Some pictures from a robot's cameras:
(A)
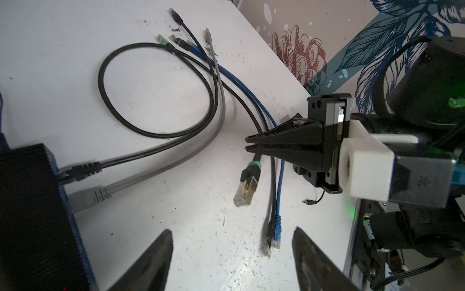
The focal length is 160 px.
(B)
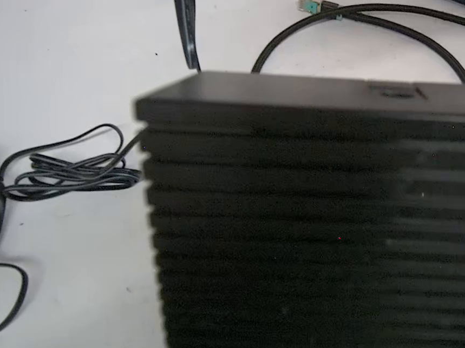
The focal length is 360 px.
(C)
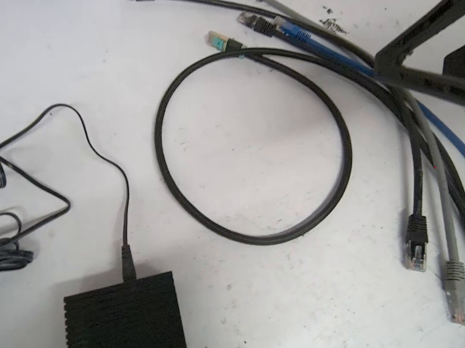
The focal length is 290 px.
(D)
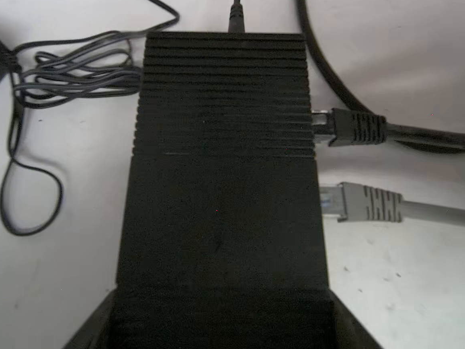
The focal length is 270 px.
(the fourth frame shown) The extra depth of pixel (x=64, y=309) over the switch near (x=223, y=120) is 2.9 centimeters.
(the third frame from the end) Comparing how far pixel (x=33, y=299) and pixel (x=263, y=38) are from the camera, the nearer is pixel (x=33, y=299).
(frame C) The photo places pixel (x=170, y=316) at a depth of 16.5 centimeters.
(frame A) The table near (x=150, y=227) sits 18.6 centimeters from the camera.
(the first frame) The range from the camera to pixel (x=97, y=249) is 15.8 centimeters.
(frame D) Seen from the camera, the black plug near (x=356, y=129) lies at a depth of 11.4 centimeters.
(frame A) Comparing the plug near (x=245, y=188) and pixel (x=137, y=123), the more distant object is pixel (x=137, y=123).
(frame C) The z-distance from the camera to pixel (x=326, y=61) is 33.4 centimeters.
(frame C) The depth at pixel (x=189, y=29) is 33.5 centimeters.
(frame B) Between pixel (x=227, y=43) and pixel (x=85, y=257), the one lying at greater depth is pixel (x=227, y=43).
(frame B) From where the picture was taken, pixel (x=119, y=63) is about 32.4 centimeters away.
